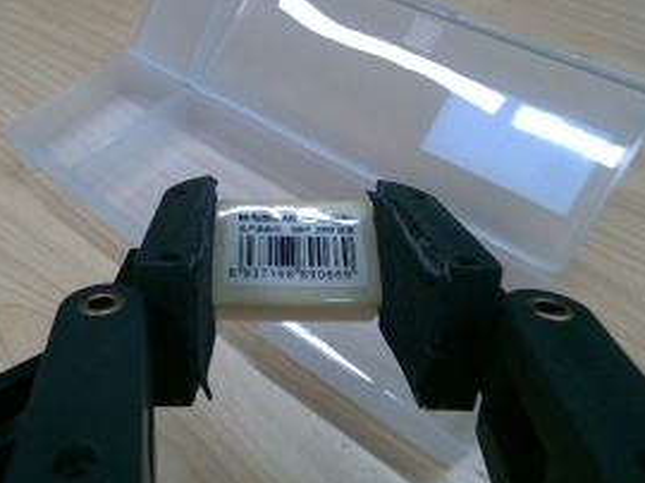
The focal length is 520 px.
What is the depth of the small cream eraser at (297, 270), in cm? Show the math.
Actual size ≈ 2.3 cm
Edge pixels: (297, 202), (297, 319)
Size in the image = 319 - 202 = 117 px
Distance = focal length · actual size / size in the image = 520 · 2.3 / 117 = 10.2 cm
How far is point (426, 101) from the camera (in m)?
0.20
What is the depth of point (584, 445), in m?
0.05
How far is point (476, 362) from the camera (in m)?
0.08
